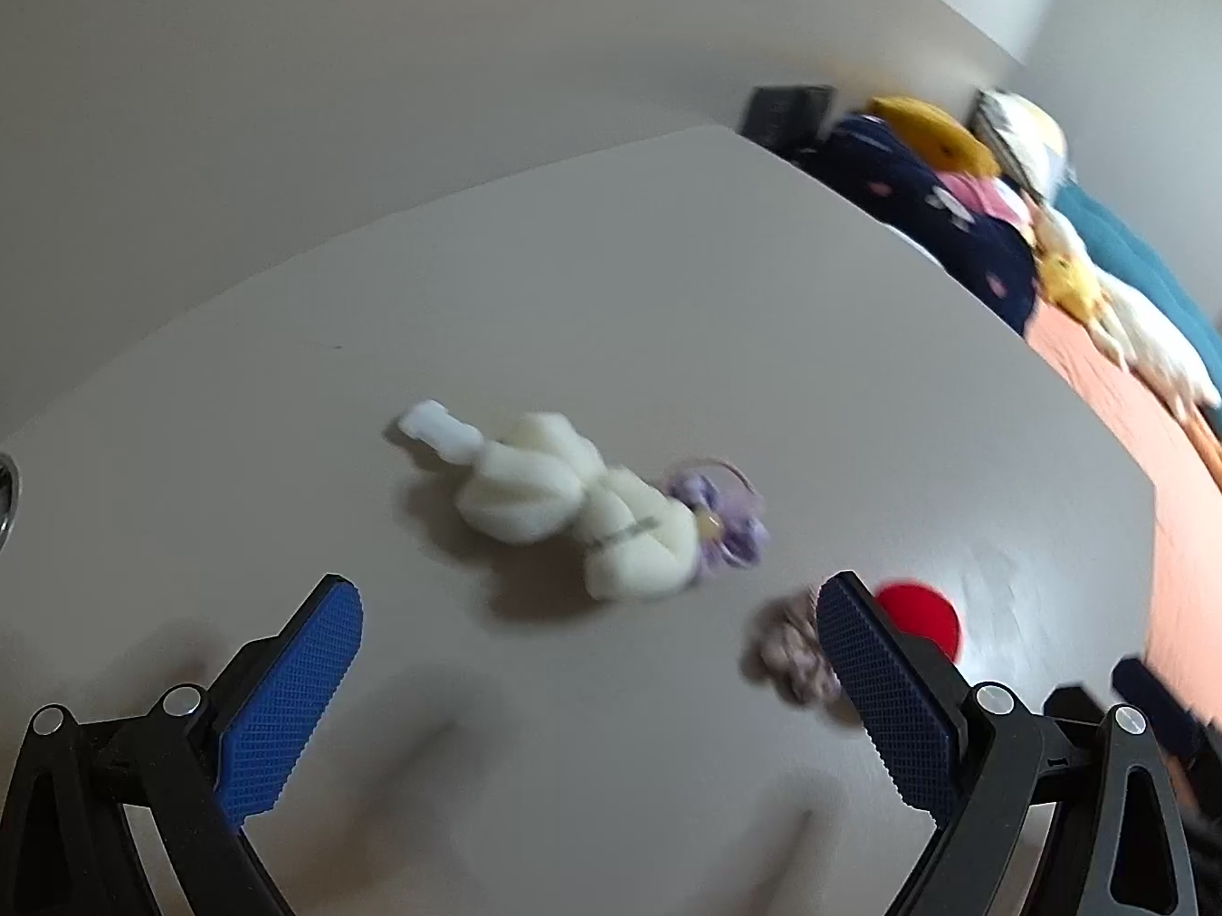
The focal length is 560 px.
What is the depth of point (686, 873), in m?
0.127
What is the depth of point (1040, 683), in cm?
17.4
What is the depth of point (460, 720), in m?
0.147
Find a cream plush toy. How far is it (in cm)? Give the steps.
Position in the image: (537, 484)
Endpoints: (520, 544), (583, 437)
Span in the image = √((583 - 520)² + (544 - 437)²) = 124 px
Actual span ≈ 3.9 cm
Distance from the camera = focal length · actual span / span in the image = 560 · 3.9 / 124 = 17.6 cm
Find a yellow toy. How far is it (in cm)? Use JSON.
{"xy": [919, 125], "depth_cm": 54.7}
